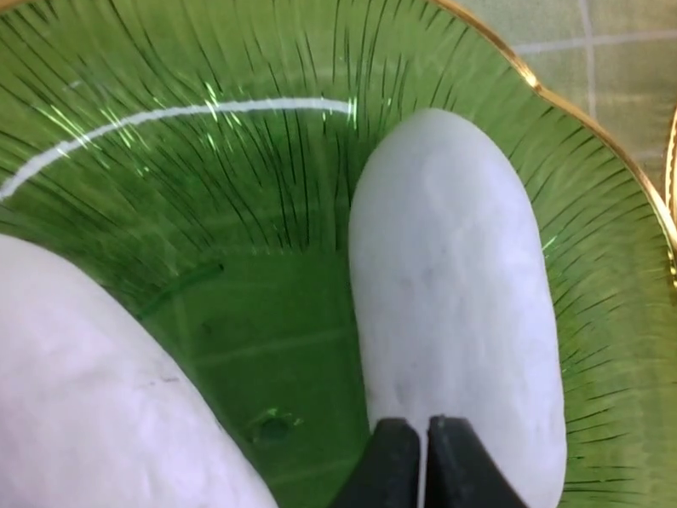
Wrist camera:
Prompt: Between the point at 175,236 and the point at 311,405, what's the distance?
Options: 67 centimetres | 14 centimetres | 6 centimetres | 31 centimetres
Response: 6 centimetres

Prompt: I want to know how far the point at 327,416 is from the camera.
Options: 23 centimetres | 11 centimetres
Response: 23 centimetres

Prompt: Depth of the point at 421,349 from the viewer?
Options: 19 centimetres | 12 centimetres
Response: 19 centimetres

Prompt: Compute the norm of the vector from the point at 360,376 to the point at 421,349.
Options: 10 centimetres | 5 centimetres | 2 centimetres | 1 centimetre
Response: 5 centimetres

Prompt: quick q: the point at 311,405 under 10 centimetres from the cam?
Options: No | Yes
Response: No

